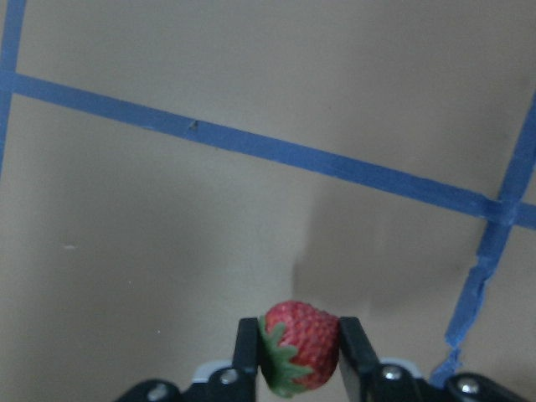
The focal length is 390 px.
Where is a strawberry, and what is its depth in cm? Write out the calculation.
Location: (298, 332)
Edge pixels: (264, 349), (337, 349)
Span in the image = 337 - 264 = 73 px
Real span ≈ 2.7 cm
Depth = focal length · real span / span in the image = 390 · 2.7 / 73 = 14.4 cm
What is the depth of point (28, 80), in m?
0.187
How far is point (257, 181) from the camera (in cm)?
17.4
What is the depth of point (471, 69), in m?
0.154
